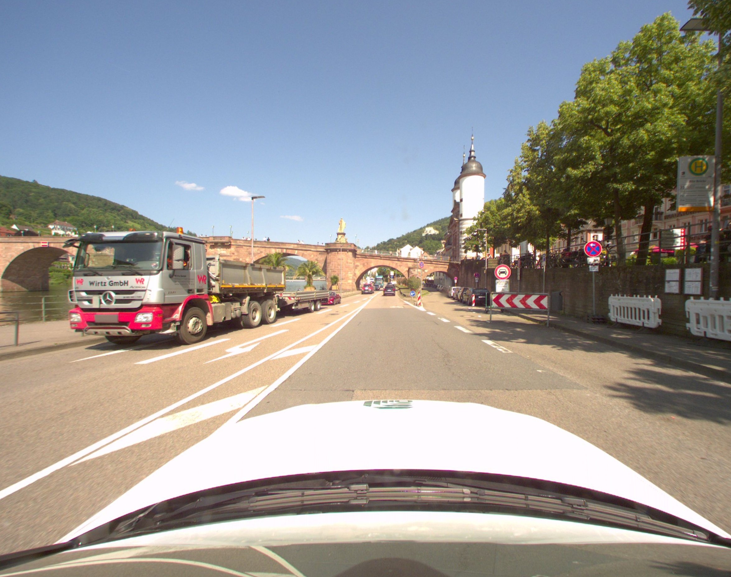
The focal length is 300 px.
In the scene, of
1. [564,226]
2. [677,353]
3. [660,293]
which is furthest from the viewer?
[564,226]

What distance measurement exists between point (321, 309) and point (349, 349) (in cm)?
1441

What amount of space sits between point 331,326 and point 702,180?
37.2ft

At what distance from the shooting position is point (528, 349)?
7.00 meters

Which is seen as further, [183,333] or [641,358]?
[183,333]

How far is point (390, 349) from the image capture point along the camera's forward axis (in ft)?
23.7

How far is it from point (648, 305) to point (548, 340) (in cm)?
312

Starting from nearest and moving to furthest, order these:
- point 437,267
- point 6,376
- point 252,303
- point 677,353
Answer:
point 677,353
point 6,376
point 252,303
point 437,267

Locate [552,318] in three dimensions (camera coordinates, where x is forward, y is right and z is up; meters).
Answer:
(12.37, 7.97, -1.24)

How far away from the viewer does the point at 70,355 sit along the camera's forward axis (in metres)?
7.92

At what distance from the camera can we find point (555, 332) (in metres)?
9.33

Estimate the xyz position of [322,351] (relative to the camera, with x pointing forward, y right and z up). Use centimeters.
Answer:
(723, -100, -148)

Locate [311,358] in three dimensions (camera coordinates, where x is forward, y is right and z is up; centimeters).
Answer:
(666, -116, -150)

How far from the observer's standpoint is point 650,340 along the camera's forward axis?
698cm

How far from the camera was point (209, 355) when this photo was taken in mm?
7208

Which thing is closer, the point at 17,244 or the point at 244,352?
the point at 244,352

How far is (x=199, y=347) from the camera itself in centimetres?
832

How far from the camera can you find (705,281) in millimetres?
6803

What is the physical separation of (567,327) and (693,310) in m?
3.28

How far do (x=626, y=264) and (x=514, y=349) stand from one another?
21.9ft

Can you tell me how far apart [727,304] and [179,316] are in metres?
12.8

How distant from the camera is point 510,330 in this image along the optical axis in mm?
10001

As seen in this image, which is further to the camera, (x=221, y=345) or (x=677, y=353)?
(x=221, y=345)
